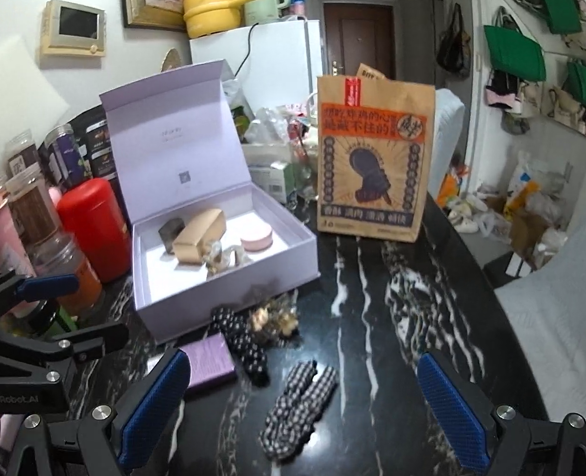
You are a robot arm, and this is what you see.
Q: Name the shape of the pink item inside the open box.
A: Round, like a disc
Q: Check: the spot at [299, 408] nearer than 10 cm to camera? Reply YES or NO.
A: NO
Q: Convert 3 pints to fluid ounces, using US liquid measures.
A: 48 fluid ounces
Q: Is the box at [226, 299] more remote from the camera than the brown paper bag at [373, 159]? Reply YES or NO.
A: NO
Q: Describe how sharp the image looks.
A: Slightly soft, lacking fine detail
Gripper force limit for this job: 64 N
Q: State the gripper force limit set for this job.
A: The gripper force limit is 64 N.
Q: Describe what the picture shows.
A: Robot grippers reach over a black marble-patterned table holding an open lavender box, a printed paper bag, jars and several small items in a cluttered room.
